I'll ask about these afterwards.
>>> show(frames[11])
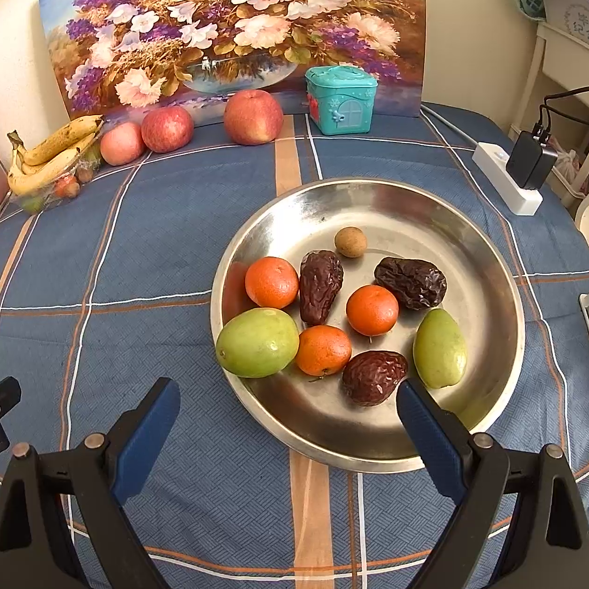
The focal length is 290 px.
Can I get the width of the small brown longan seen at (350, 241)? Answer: 2.7 centimeters
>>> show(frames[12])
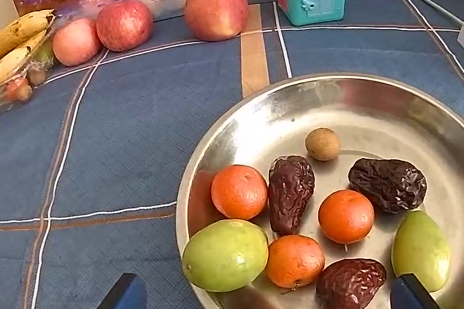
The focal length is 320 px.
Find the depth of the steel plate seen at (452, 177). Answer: 22.8 centimeters
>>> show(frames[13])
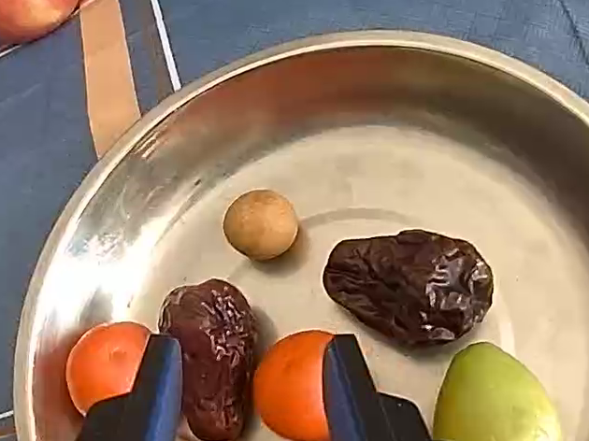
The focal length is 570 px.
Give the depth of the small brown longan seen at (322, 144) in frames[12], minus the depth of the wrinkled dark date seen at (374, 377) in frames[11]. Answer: 7.9 centimeters
